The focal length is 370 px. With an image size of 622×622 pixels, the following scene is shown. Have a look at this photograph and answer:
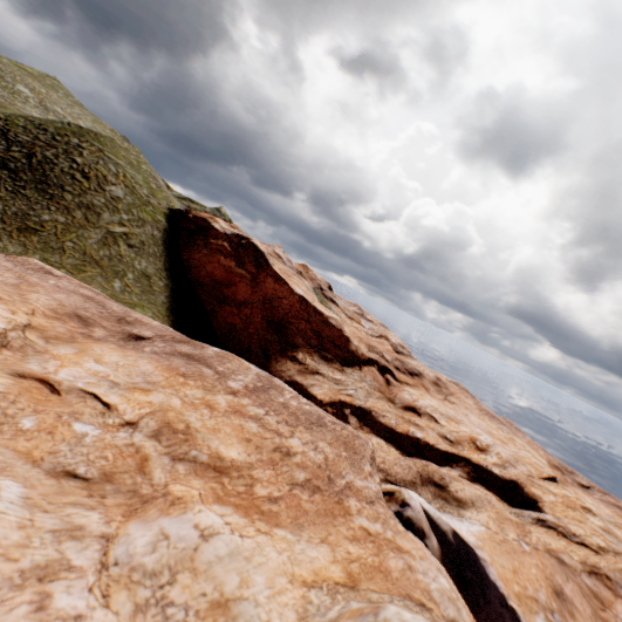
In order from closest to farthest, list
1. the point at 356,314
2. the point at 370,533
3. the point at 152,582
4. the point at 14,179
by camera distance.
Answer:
the point at 152,582
the point at 370,533
the point at 14,179
the point at 356,314

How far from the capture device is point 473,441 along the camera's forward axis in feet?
101

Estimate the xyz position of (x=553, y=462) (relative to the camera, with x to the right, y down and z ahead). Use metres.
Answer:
(29.64, 18.47, 43.69)

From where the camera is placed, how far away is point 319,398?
30918mm

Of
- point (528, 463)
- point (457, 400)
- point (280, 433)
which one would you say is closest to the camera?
point (280, 433)

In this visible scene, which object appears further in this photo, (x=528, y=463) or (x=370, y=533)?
(x=528, y=463)

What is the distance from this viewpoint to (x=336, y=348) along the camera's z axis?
37.5 metres

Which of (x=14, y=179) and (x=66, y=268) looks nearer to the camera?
(x=66, y=268)

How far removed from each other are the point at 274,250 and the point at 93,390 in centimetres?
3419

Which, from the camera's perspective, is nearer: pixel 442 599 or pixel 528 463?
pixel 442 599

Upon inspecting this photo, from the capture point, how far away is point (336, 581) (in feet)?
38.5

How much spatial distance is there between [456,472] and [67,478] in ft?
79.7

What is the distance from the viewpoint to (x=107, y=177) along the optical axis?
3455cm

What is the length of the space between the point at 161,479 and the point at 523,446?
40041 millimetres

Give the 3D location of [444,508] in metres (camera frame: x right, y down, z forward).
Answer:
(6.70, 9.88, 18.21)

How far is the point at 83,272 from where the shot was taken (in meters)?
27.5

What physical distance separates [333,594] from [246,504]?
14.1 feet

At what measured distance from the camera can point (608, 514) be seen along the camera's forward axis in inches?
1513

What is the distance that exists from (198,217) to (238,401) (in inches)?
993

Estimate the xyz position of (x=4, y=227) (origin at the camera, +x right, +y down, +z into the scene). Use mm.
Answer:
(-20108, -5451, 26175)

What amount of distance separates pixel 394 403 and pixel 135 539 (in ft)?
92.8

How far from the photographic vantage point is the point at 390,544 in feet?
46.0

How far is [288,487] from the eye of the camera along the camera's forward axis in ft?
49.3
